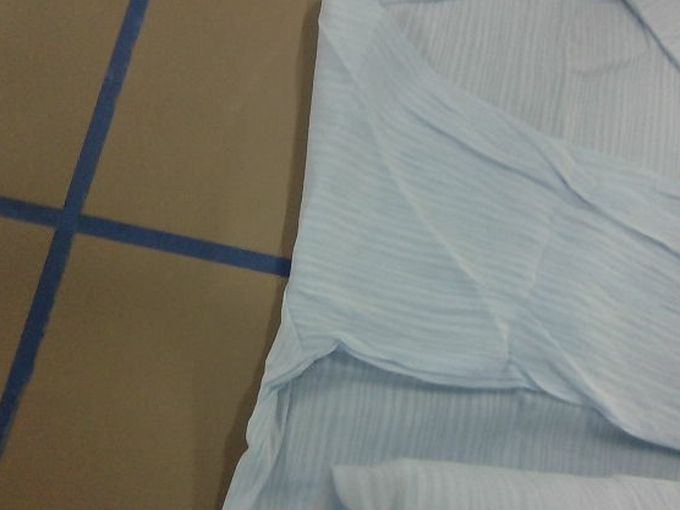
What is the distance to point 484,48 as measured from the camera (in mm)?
352

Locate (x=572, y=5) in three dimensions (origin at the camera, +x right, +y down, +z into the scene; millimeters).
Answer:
(151, -162, 371)

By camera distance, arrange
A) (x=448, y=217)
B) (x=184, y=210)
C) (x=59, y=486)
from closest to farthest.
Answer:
(x=59, y=486), (x=184, y=210), (x=448, y=217)

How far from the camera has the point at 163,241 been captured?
0.288 metres

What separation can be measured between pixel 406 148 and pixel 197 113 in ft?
0.384

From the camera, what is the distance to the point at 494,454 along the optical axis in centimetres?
28.9

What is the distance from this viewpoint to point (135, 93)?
0.306m

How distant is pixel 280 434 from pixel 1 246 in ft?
0.532

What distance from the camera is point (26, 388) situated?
260 millimetres

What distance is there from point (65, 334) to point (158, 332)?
0.042 m

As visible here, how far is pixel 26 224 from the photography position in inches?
10.97

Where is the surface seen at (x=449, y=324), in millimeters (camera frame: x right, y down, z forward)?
(57, 37, 298)

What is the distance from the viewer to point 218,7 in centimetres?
32.7

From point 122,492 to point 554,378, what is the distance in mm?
222

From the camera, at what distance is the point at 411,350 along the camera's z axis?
29.1 centimetres

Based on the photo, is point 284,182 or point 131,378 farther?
point 284,182

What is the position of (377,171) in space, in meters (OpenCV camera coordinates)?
(0.021, -0.046, 0.316)

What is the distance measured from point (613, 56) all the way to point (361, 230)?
0.684 ft

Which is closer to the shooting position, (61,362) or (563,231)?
(61,362)

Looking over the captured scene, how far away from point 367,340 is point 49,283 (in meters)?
0.157

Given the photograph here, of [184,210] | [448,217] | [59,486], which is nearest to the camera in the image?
[59,486]

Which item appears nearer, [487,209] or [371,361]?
[371,361]

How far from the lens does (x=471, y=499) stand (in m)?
0.194
